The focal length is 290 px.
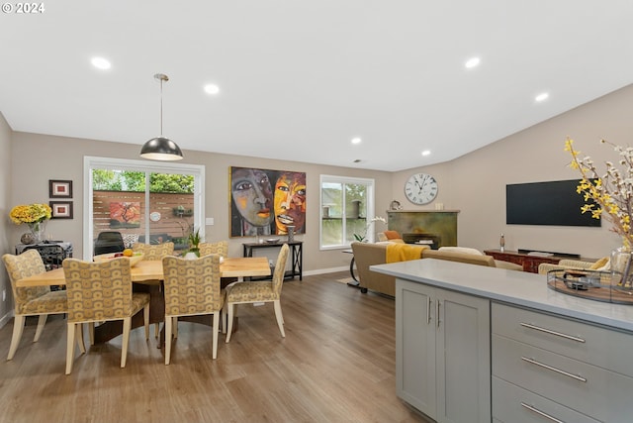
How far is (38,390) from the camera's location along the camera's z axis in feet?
7.23

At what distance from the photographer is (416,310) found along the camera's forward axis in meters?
1.90

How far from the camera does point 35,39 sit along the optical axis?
7.98 ft

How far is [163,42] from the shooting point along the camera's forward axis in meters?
2.55

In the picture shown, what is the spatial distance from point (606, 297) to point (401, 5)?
2385 millimetres

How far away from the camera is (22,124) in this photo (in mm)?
3789

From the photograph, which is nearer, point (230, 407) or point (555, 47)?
point (230, 407)

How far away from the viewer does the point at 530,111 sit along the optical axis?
4.59m

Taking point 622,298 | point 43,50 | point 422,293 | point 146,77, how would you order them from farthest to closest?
1. point 146,77
2. point 43,50
3. point 422,293
4. point 622,298

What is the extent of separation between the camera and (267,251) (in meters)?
5.82

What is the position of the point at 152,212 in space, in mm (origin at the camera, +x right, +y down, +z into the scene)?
(-2693, 16, 4805)

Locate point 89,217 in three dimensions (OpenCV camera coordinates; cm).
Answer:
(-336, 9, 432)

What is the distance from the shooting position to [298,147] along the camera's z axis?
5.37 metres

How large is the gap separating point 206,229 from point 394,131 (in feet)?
12.1

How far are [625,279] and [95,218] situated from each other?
5714mm

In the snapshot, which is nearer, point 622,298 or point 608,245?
point 622,298

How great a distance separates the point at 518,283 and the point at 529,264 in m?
4.12

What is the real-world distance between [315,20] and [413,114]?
2.46 meters

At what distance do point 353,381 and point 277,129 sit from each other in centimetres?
362

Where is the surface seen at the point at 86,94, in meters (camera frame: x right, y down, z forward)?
(-2.58, -1.31, 3.28)

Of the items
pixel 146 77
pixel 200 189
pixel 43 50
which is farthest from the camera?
pixel 200 189

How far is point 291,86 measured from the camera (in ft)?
11.4

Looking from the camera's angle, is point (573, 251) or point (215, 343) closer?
point (215, 343)
